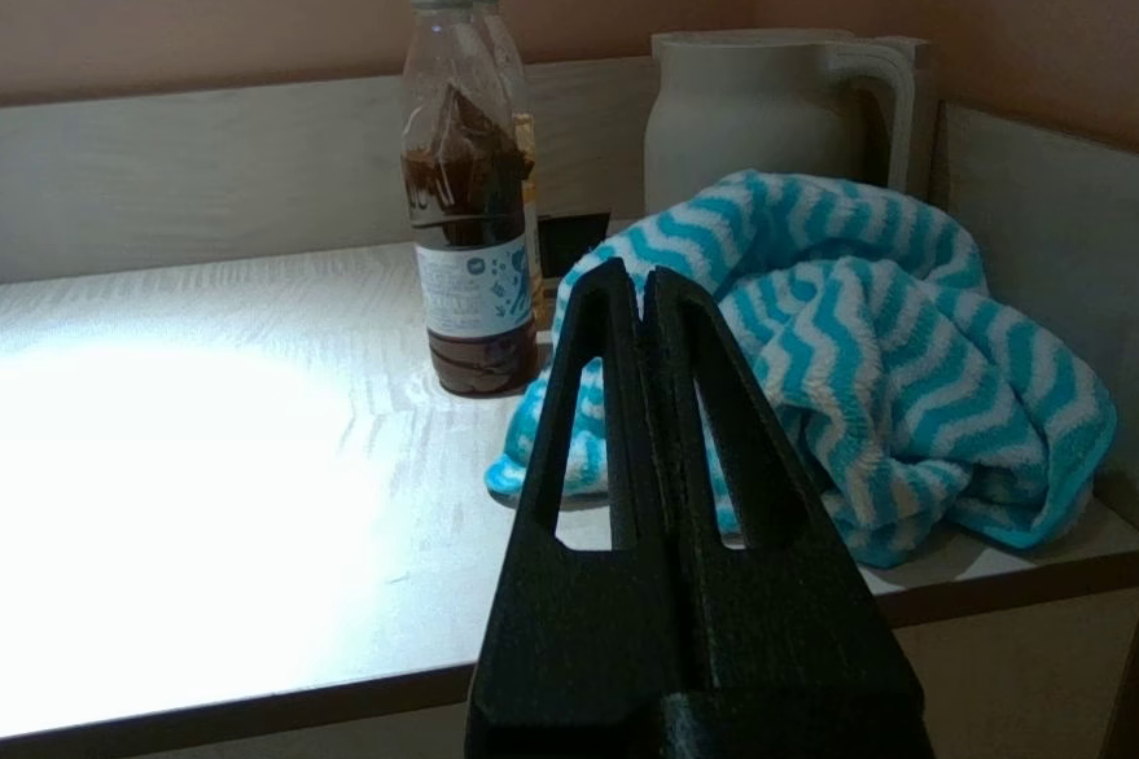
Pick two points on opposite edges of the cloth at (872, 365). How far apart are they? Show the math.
Physical size ≈ 21.6 cm
Edges: (664, 211), (1076, 516)
Apparent size = √((1076 - 664)² + (516 - 211)²) = 513 px
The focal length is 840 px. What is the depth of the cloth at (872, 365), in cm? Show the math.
Distance = focal length · physical size / apparent size = 840 · 21.6 / 513 = 35.4 cm
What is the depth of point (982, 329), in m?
0.350
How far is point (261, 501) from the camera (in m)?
0.414
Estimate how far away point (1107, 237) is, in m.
0.348
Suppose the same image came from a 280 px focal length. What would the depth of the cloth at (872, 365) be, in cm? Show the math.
Distance = focal length · physical size / apparent size = 280 · 21.6 / 513 = 11.8 cm
